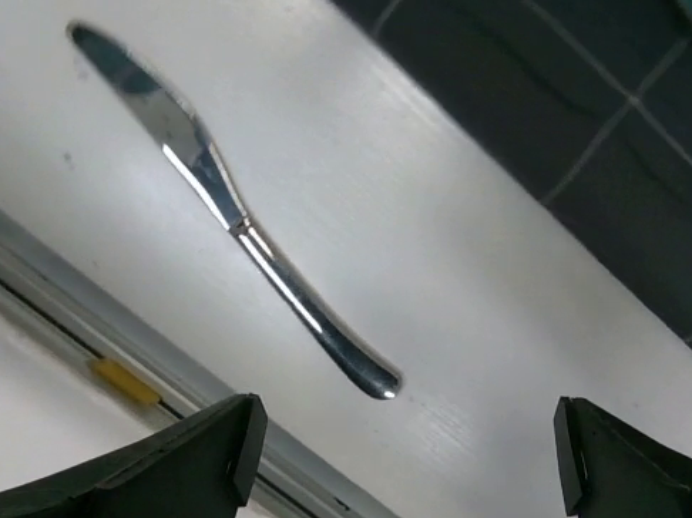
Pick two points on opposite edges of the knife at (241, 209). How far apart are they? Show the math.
True size ≈ 21.8 cm
Opposite edges: (95, 28), (392, 397)
Size in pixels = √((392 - 95)² + (397 - 28)²) = 474 px
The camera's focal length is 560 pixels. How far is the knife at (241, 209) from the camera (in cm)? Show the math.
Distance from the camera = focal length · true size / size in pixels = 560 · 21.8 / 474 = 25.8 cm
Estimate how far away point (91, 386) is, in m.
0.295
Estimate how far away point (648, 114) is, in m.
0.238
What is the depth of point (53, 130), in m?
0.261
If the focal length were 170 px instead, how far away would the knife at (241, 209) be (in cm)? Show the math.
Distance from the camera = focal length · true size / size in pixels = 170 · 21.8 / 474 = 7.8 cm
